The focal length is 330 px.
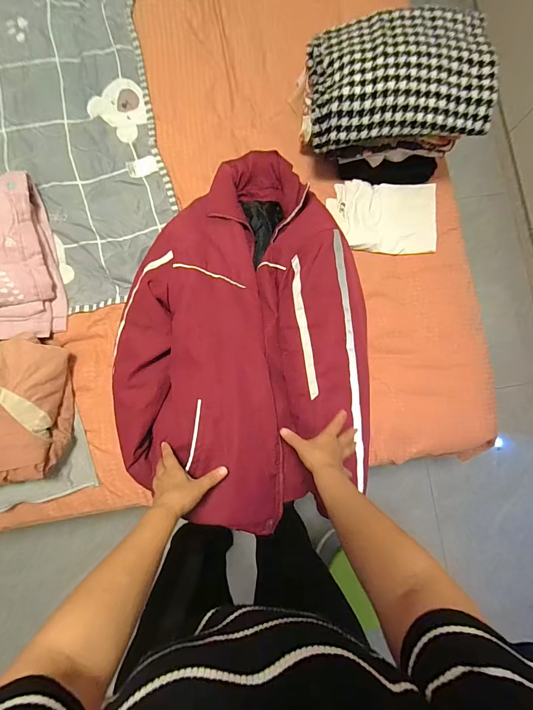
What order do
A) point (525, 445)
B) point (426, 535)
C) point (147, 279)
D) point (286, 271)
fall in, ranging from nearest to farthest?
point (147, 279)
point (286, 271)
point (426, 535)
point (525, 445)

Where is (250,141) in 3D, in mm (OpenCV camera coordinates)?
(-41, -553, 861)

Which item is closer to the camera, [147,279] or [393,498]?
[147,279]

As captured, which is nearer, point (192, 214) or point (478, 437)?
point (192, 214)

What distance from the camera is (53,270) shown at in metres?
0.741

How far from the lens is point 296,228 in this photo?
0.714 metres

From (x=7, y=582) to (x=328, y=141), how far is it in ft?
5.700

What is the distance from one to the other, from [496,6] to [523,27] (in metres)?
0.187

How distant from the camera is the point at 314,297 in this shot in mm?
667

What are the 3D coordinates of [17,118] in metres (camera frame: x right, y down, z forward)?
(-0.613, -0.583, 0.818)

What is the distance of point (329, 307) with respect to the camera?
677 mm

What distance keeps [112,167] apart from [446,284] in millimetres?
856

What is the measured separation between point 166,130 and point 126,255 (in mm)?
337

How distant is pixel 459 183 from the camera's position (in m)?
1.539

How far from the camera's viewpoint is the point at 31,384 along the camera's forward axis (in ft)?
2.119

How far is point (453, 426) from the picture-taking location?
798mm

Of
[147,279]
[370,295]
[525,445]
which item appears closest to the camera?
[147,279]

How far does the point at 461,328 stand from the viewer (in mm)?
794

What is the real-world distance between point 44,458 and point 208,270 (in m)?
0.475

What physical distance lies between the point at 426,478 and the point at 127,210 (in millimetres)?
1334

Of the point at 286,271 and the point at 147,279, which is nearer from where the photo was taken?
the point at 147,279

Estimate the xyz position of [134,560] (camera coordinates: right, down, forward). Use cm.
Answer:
(-15.0, 23.5, 38.0)

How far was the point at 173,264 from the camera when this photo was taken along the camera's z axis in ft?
2.123
